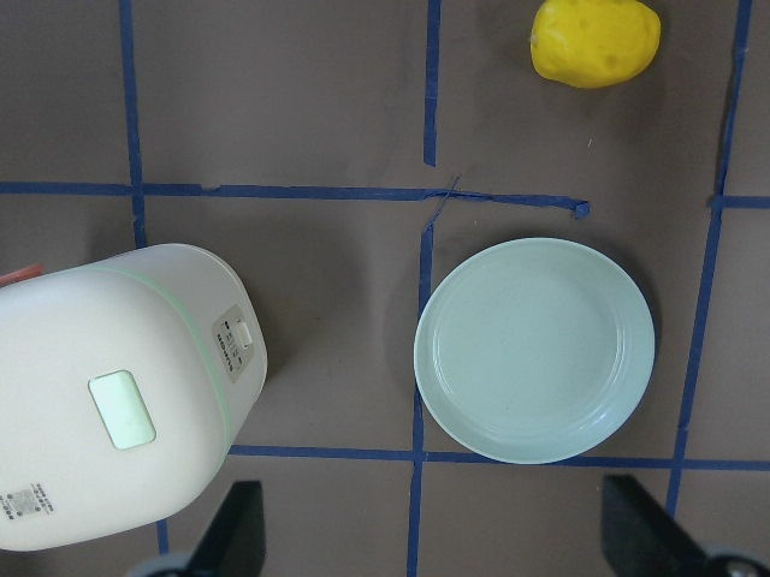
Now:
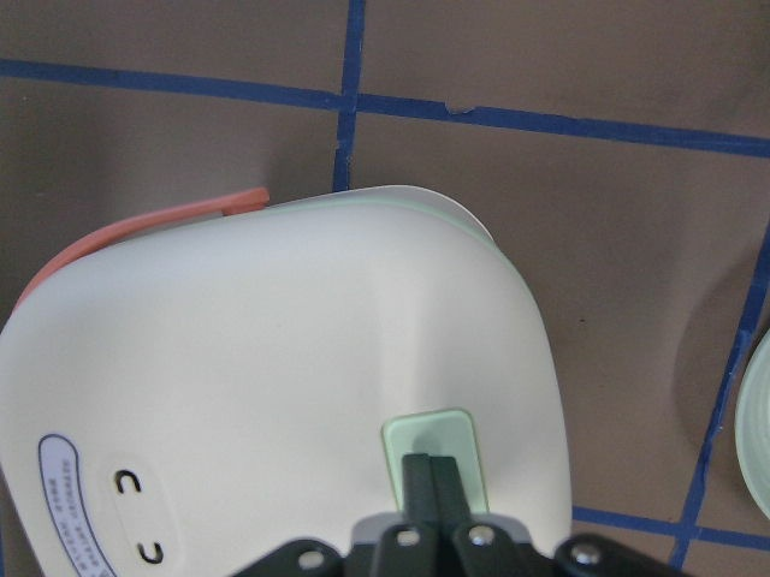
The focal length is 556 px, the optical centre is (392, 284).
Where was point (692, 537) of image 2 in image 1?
[423, 460]
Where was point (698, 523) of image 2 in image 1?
[424, 449]
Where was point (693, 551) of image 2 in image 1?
[425, 470]
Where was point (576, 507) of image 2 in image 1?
[342, 449]
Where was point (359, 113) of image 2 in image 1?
[145, 196]
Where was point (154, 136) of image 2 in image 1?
[8, 223]
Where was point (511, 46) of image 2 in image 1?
[236, 145]
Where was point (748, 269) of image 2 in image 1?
[415, 273]
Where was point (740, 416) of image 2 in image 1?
[418, 369]
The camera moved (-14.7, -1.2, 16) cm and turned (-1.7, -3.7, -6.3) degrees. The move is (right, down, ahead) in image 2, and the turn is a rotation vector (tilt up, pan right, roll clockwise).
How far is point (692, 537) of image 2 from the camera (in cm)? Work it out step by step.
In image 1: (423, 460)
Lens distortion: small
Corrected for the turn = (423, 460) rotated by (1.7, 3.7, 6.3) degrees = (440, 447)
Shift in x = 440 - 692 = -252 px
Pixels from centre = 440 - 392 = 48 px
Depth = (focal length * move right - pixels from centre * move ahead) / shift = (556 * (-14.7) - 48 * 16) / (-252) = (-8173.2 - 768) / (-252) = -8941.2 / (-252) = 35.5 cm
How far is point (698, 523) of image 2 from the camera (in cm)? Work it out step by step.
In image 1: (424, 449)
Lens distortion: small
Corrected for the turn = (424, 449) rotated by (1.7, 3.7, 6.3) degrees = (442, 436)
Shift in x = 442 - 698 = -256 px
Pixels from centre = 442 - 392 = 50 px
Depth = (focal length * move right - pixels from centre * move ahead) / shift = (556 * (-14.7) - 50 * 16) / (-256) = (-8173.2 - 800) / (-256) = -8973.2 / (-256) = 35.1 cm
